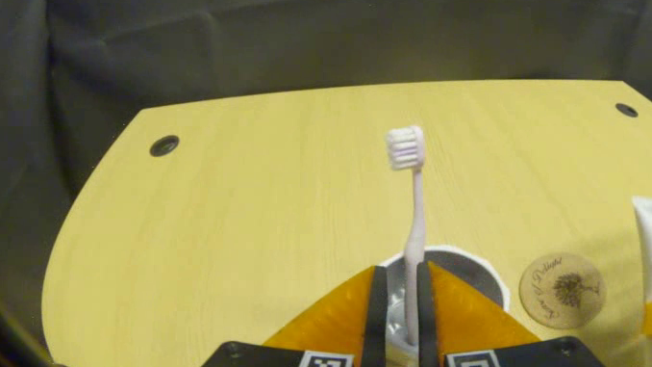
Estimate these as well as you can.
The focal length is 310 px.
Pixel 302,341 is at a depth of 93 millimetres.
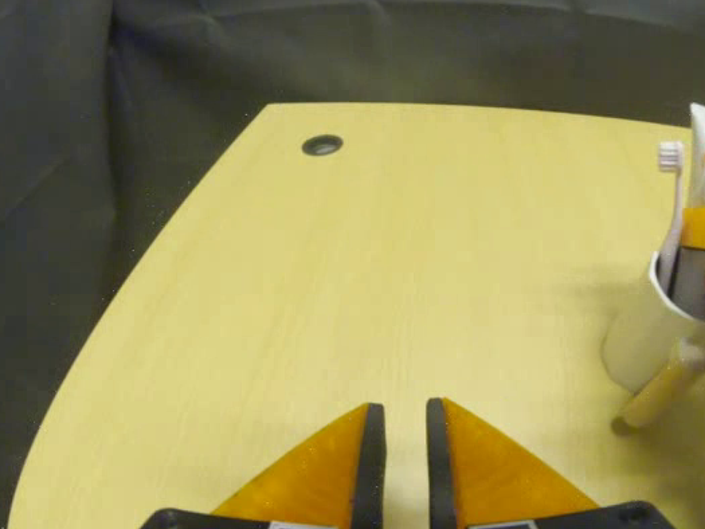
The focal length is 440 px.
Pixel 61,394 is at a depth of 324 millimetres.
